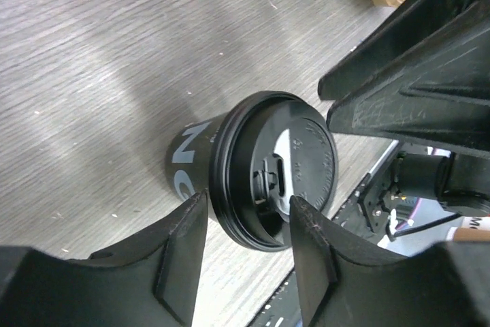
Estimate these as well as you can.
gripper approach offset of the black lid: 10 millimeters
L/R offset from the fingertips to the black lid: right 13 millimeters
